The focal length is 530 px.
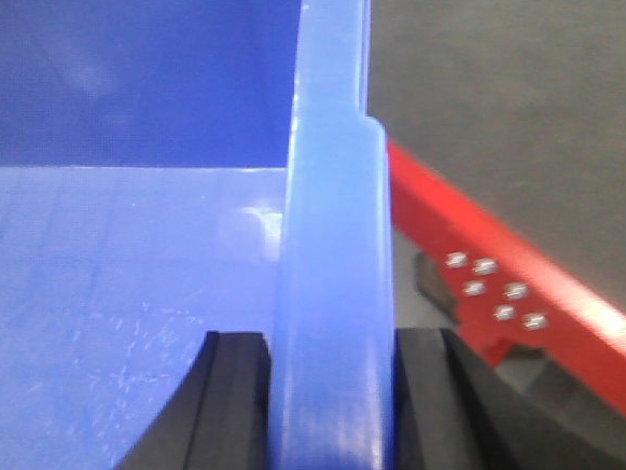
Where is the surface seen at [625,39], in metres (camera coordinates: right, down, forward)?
(0.393, -0.246, 0.660)

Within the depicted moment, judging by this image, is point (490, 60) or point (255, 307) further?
point (490, 60)

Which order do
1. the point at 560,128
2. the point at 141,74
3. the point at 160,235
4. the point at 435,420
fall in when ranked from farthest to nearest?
the point at 560,128, the point at 160,235, the point at 141,74, the point at 435,420

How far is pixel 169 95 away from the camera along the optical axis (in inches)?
9.69

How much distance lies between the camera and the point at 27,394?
273mm

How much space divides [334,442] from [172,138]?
8.33 inches

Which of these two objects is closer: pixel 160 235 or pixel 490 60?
pixel 160 235

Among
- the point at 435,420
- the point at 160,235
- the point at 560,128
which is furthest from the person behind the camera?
the point at 560,128

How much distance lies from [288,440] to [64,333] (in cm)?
23.1

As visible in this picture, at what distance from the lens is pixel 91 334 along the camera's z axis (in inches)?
10.83

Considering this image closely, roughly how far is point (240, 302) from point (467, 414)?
202 millimetres

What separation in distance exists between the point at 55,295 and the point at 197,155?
10.7 centimetres

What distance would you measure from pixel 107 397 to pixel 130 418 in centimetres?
1.6

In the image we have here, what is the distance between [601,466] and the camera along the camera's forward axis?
0.211ft

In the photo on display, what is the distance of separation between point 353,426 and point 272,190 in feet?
0.777

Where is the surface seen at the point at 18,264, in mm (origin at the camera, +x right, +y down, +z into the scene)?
(-166, 17, 306)

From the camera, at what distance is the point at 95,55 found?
0.772ft

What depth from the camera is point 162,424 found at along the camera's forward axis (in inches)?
3.21

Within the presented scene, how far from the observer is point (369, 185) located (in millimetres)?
114

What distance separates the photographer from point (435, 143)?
1.883 feet

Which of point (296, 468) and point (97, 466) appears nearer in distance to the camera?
point (296, 468)

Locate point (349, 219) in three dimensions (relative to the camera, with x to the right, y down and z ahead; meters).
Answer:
(0.008, -0.003, 0.109)

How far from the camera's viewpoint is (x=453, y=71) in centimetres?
64.3
